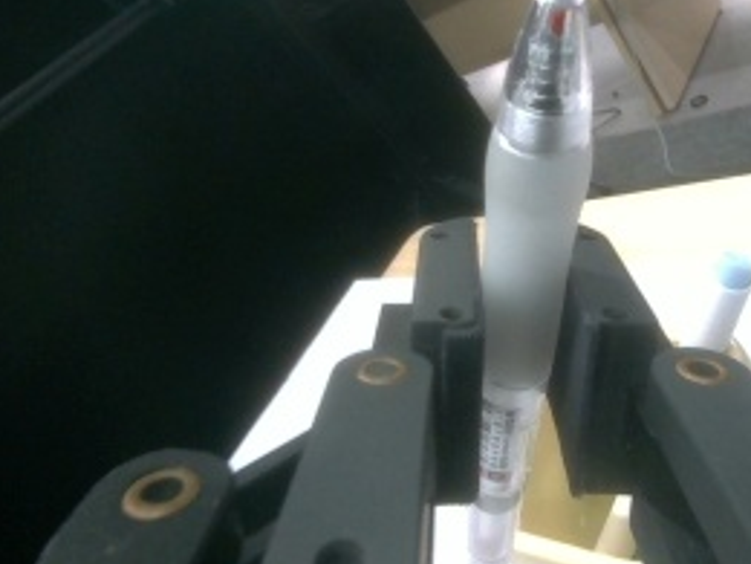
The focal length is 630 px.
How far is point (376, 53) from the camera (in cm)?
141.1
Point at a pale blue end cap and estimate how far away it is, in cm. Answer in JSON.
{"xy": [735, 267], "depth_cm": 17.7}
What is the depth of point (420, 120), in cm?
148.9
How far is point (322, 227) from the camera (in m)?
1.432
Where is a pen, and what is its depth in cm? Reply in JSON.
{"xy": [541, 160], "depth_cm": 7.2}
